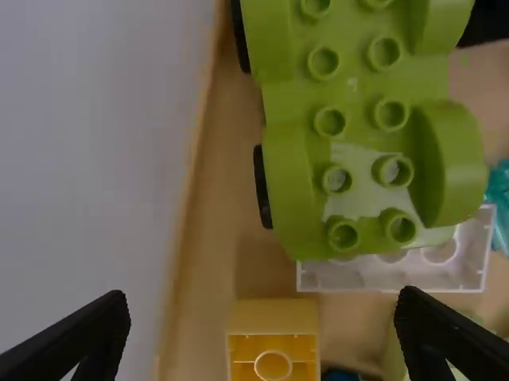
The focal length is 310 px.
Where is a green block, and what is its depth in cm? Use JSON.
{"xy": [375, 168], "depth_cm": 9.6}
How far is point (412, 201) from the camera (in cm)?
9.8
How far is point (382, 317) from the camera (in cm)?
13.6
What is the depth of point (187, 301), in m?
0.14
